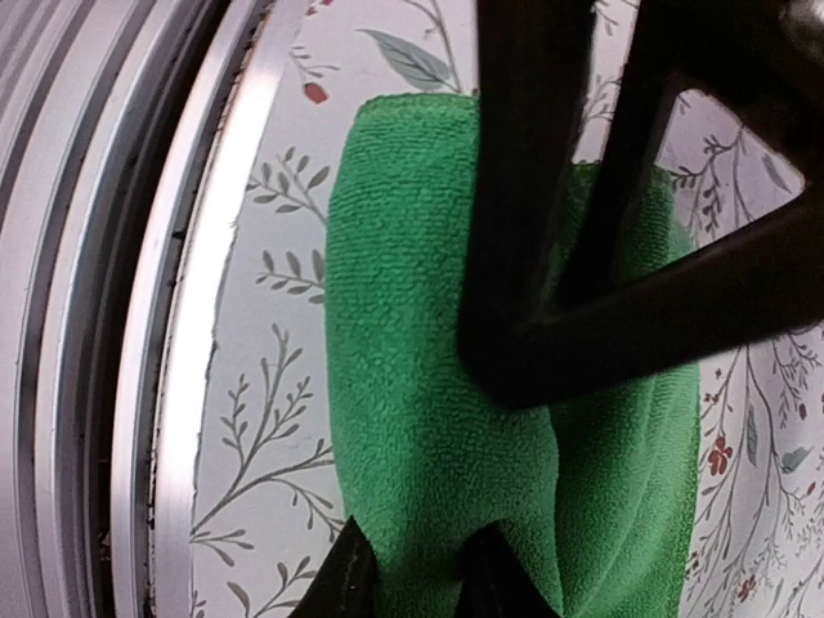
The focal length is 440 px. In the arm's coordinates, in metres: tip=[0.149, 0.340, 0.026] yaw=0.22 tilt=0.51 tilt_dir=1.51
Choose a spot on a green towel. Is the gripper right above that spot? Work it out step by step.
Green towel: pixel (585, 482)
Spot straight below the gripper: (406, 494)
Gap right in the image: about 0.041 m
Gap up in the image: about 0.007 m
Image right, in the arm's axes = (cos(yaw), sin(yaw)) = (cos(0.22), sin(0.22)) = (0.976, 0.218)
Image up, in the arm's axes = (-sin(yaw), cos(yaw)) = (-0.218, 0.976)
Move = gap right * image right + gap up * image up = 0.041 * (0.976, 0.218) + 0.007 * (-0.218, 0.976) = (0.038, 0.016) m
New position = tip + move = (0.149, 0.340) + (0.038, 0.016) = (0.187, 0.356) m
Distance to move = sqrt(0.038^2 + 0.016^2) = 0.041 m
Lined up (within 0.02 m)? 0.041 >= 0.02, so no
